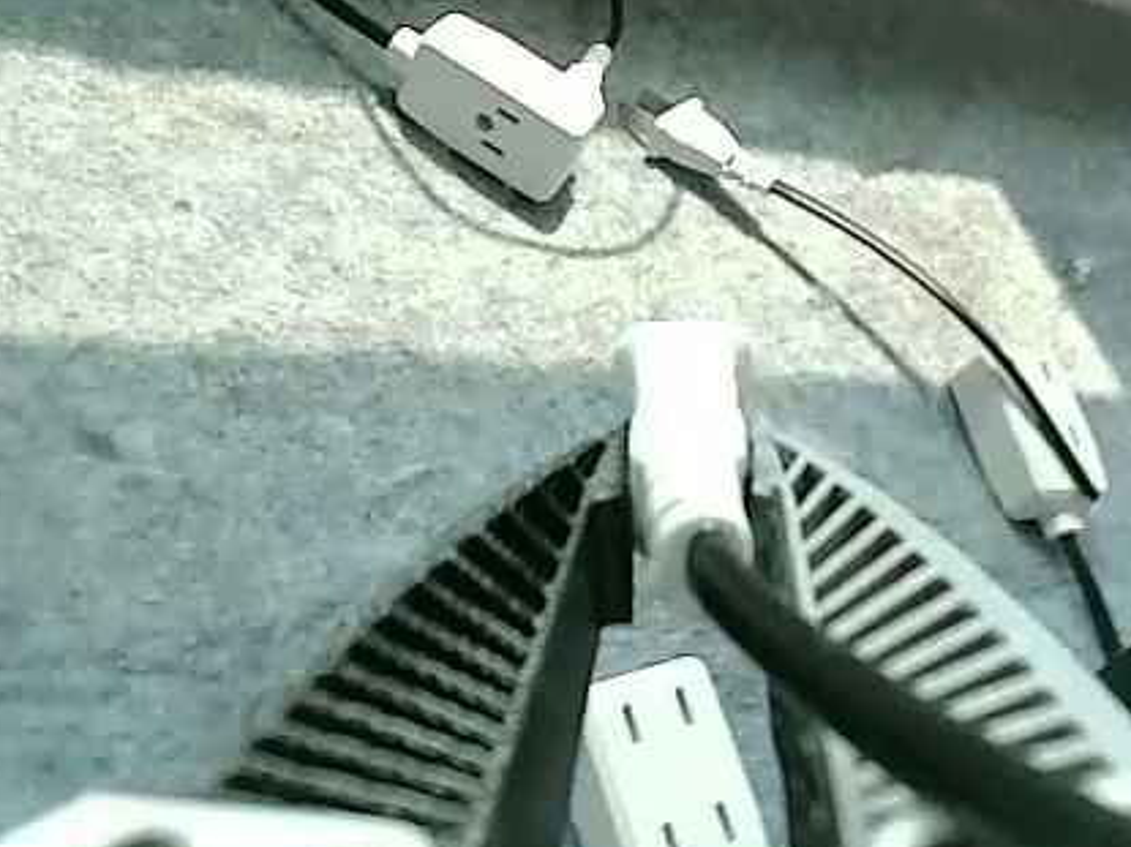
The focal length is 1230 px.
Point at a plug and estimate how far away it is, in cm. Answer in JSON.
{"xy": [685, 407], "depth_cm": 13.0}
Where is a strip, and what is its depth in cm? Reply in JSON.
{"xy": [671, 782], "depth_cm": 22.7}
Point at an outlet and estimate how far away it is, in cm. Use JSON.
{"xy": [500, 102], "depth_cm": 32.1}
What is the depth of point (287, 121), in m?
0.319
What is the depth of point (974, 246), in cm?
42.3
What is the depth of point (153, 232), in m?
0.279
